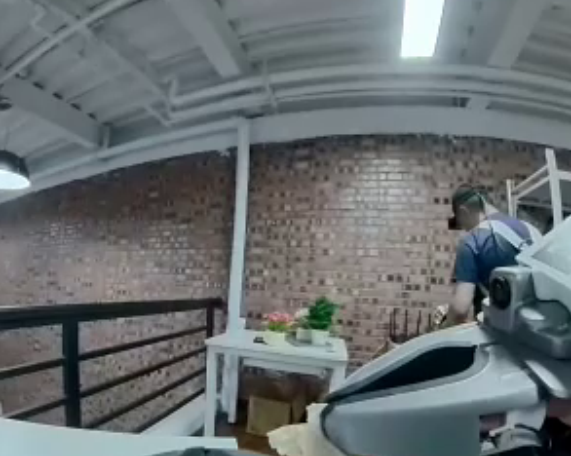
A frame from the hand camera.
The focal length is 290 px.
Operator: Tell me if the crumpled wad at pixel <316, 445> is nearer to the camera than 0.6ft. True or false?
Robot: true
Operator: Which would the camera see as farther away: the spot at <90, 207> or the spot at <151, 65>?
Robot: the spot at <90, 207>
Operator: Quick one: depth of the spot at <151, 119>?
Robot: 10.8ft
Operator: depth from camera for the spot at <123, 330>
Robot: 8.9ft
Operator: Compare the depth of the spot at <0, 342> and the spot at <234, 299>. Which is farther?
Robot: the spot at <0, 342>
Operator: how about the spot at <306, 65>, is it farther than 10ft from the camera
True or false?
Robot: false
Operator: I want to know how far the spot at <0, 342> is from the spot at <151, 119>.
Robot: 14.2ft
